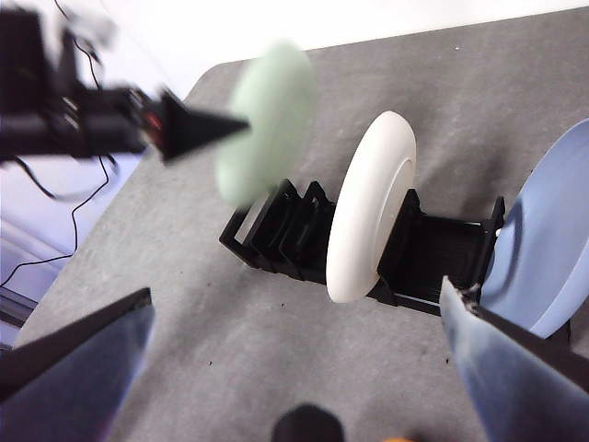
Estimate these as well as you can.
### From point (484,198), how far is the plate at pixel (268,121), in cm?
About 27.5 cm

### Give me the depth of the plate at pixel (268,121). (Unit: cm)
About 40.0 cm

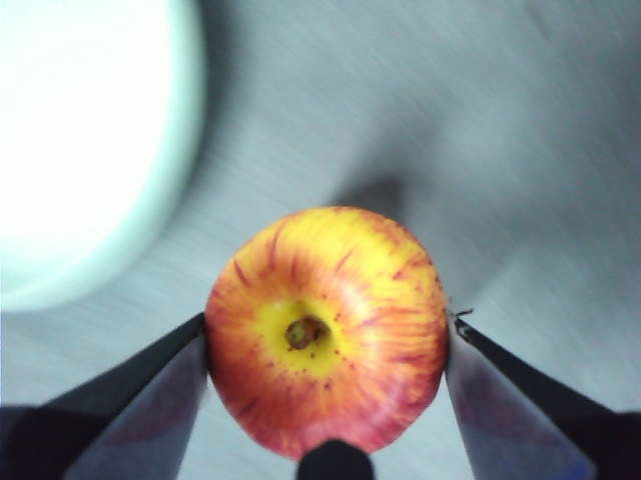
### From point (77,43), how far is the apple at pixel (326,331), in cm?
About 16.9 cm

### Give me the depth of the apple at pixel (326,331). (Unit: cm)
About 11.6 cm

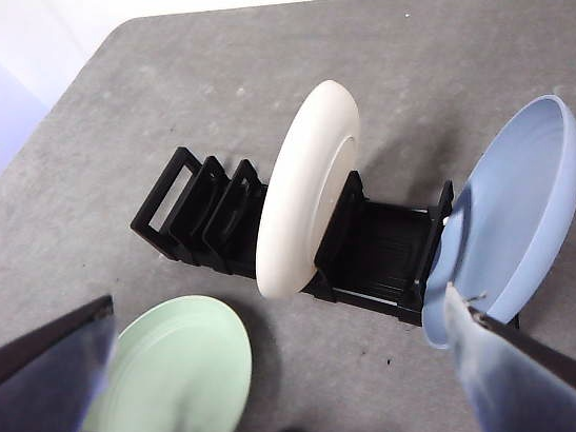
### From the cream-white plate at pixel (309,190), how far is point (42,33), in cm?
About 113.4 cm

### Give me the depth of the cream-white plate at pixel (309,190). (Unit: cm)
About 34.4 cm

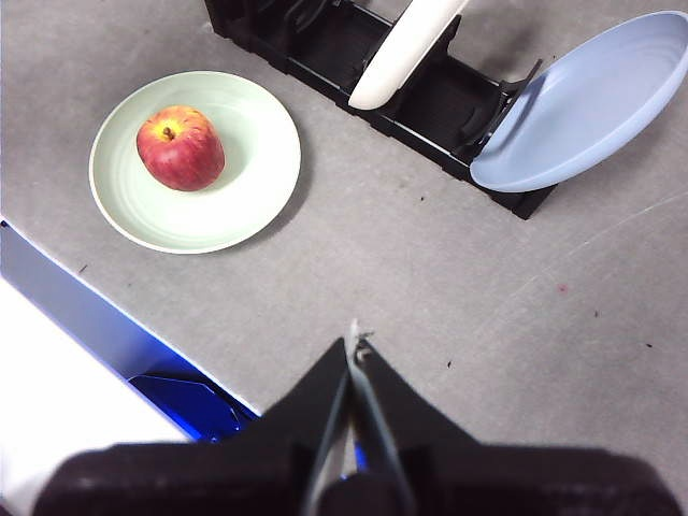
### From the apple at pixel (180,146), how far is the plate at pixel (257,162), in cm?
About 8.9 cm

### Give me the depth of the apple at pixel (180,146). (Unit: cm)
About 42.0 cm

